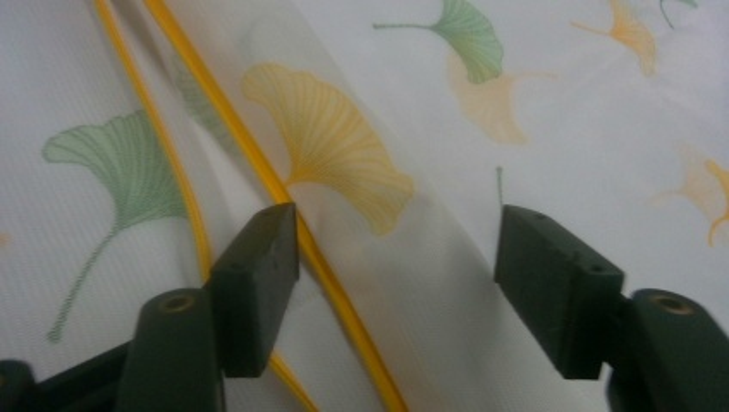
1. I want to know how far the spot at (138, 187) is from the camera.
Roughly 102mm
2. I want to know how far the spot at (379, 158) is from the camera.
Roughly 115mm
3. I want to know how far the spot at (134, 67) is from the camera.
Roughly 113mm
